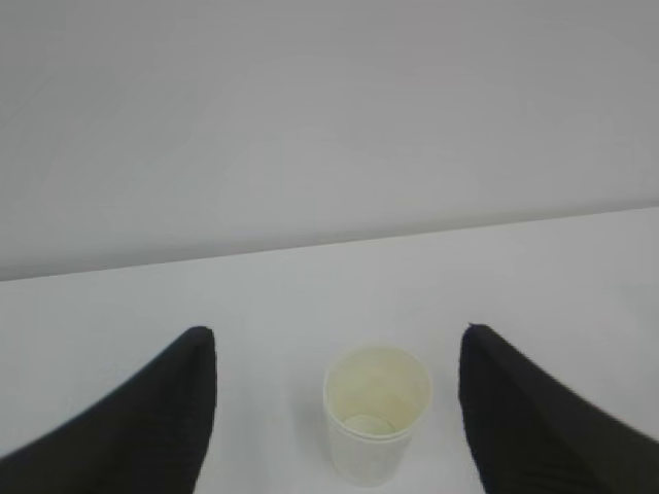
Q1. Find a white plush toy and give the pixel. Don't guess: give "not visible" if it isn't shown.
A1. not visible

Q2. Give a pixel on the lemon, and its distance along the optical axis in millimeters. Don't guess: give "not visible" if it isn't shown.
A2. not visible

